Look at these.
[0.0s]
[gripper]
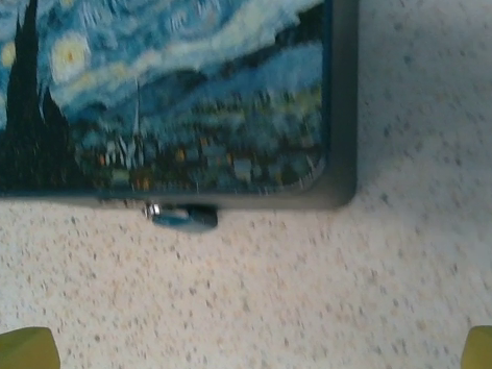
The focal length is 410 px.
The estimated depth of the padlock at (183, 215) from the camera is 7.7 inches.
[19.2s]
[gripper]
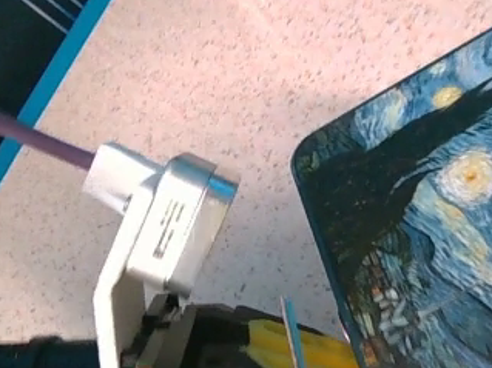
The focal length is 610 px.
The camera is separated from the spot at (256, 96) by 17.7 inches.
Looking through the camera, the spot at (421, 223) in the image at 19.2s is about 8.4 inches away.
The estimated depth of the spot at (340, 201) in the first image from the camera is 7.2 inches.
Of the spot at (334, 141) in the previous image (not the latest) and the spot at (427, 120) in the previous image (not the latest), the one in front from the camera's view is the spot at (334, 141) in the previous image (not the latest).
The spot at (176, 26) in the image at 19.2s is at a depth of 22.8 inches.
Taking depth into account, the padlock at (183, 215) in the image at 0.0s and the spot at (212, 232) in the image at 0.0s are 1.2 inches apart.
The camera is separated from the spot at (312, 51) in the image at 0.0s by 5.2 inches.
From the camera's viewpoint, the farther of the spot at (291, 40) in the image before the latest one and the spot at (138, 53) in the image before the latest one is the spot at (138, 53) in the image before the latest one.
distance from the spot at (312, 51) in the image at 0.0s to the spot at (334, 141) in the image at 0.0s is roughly 1.2 inches
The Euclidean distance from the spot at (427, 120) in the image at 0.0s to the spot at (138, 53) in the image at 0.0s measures 5.1 inches.
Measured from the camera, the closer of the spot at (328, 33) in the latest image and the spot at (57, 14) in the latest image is the spot at (328, 33) in the latest image.
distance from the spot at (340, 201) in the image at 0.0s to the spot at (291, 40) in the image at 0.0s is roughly 3.0 inches
